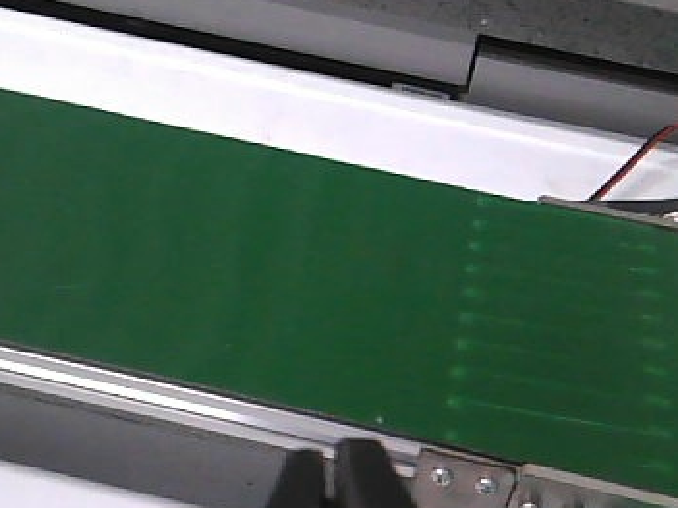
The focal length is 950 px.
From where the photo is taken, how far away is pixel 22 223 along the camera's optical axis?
38.0 cm

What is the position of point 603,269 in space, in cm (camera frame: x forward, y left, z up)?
(40.2, -11.1, -0.7)

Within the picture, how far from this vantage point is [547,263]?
1.317 ft

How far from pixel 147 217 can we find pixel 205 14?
0.258 metres

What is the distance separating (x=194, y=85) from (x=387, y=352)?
0.296 meters

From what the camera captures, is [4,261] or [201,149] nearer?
[4,261]

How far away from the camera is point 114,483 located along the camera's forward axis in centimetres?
37.8

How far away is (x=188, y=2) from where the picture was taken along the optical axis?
1.989 feet

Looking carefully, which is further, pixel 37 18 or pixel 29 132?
pixel 37 18

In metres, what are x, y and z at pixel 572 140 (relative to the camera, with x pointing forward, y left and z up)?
(0.594, -0.145, 0.071)

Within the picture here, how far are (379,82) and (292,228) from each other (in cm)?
24.8

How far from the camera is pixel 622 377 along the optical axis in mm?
357

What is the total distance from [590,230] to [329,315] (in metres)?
0.132

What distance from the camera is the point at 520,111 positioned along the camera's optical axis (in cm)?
61.1

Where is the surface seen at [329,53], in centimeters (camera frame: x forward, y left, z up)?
(61.4, 0.6, 12.9)

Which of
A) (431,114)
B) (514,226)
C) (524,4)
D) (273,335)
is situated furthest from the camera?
(431,114)

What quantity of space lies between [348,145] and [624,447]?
28.0 cm

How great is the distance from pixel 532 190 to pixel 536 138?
2.16 inches

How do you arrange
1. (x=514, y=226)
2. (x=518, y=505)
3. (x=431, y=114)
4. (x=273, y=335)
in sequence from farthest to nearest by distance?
(x=431, y=114) → (x=514, y=226) → (x=273, y=335) → (x=518, y=505)

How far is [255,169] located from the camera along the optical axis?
42.6 centimetres

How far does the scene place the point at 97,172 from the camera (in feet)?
1.344

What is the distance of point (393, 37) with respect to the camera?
0.597 m

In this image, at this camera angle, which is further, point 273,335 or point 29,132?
point 29,132
